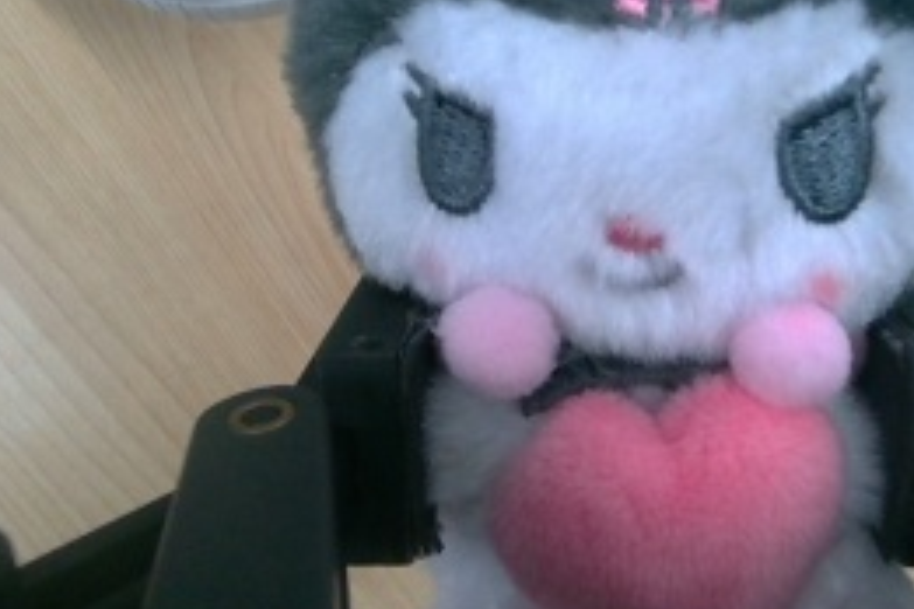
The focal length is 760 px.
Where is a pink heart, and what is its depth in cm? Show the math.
Position in the image: (663, 516)
Edges: (495, 514), (835, 514)
Apparent span = 835 − 495 = 340 px
Real span ≈ 3.2 cm
Depth = focal length × real span / apparent span = 760 × 3.2 / 340 = 7.2 cm
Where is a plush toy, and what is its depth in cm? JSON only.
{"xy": [663, 64], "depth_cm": 6.7}
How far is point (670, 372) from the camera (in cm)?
7.6
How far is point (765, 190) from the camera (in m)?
0.070
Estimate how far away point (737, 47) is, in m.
0.067
